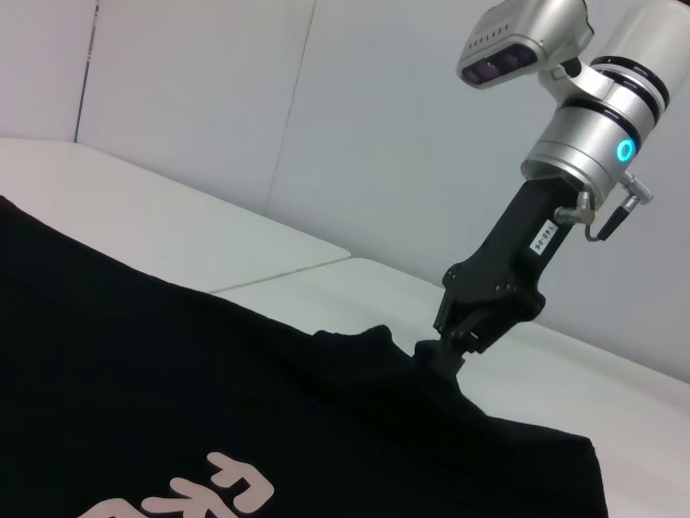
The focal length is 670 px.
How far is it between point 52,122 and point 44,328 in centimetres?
72.9

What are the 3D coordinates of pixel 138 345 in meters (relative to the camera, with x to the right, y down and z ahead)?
(-0.159, 0.066, 0.514)

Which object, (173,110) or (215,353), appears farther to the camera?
(173,110)

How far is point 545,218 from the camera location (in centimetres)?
49.4

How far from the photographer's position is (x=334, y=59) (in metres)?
0.997

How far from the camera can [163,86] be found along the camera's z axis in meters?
1.101

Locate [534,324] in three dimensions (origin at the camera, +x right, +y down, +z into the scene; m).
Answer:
(0.257, 0.089, 0.912)

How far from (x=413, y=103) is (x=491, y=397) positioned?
19.20 inches

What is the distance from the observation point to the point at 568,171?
0.484 m

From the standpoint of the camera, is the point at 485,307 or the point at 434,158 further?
the point at 434,158

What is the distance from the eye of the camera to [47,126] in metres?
1.113

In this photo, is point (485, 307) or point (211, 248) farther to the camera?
point (211, 248)

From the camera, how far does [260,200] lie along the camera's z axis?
107.5 cm

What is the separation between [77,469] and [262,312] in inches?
12.43

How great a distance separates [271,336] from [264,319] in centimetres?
2.9

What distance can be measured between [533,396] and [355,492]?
304 mm

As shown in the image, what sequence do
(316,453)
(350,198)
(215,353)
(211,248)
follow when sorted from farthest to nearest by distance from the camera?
(350,198) > (211,248) > (215,353) > (316,453)

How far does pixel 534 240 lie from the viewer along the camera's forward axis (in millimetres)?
493

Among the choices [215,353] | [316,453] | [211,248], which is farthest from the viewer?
[211,248]

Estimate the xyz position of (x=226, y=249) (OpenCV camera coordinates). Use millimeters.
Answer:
(-148, -12, 831)

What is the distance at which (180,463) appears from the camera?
1.280ft

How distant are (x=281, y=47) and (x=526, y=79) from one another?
0.370 meters

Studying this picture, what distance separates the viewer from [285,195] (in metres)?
1.057
